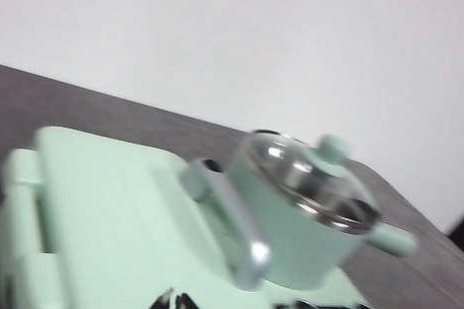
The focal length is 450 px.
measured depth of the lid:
44 centimeters
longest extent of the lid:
15 centimeters
